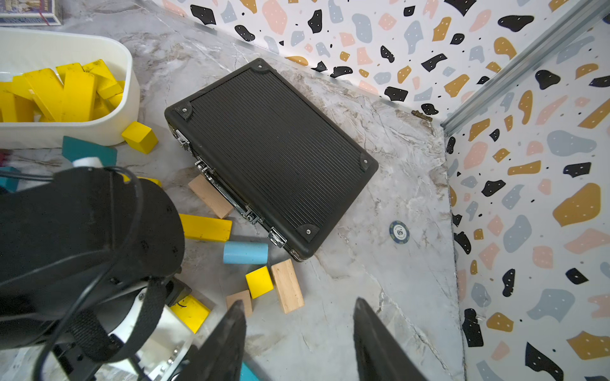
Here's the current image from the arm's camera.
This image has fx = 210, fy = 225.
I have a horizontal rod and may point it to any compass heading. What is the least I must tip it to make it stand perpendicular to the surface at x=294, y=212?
approx. 88 deg

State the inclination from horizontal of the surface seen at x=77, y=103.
approx. 19 deg

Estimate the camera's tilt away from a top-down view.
approx. 28 deg

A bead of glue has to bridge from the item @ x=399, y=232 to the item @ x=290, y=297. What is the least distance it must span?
approx. 0.198 metres

